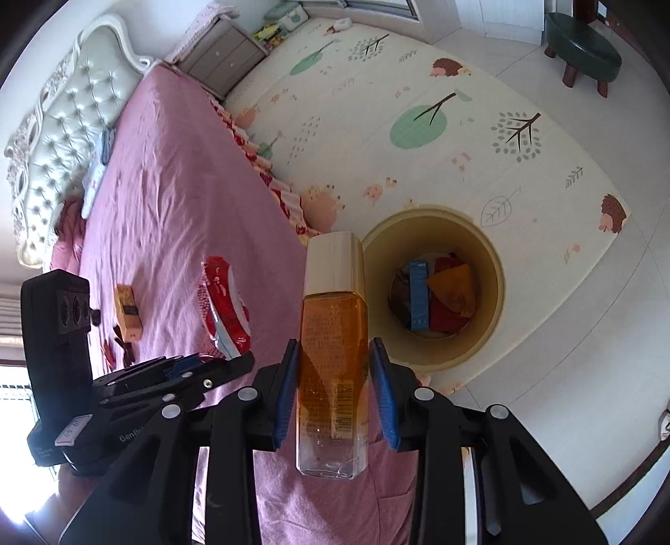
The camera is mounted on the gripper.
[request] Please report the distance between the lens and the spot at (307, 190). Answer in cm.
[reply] 83.2
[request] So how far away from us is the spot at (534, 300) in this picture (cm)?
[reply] 50.8
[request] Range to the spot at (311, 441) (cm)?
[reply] 9.2
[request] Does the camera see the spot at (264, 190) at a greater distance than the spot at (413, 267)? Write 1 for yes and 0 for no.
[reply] 0
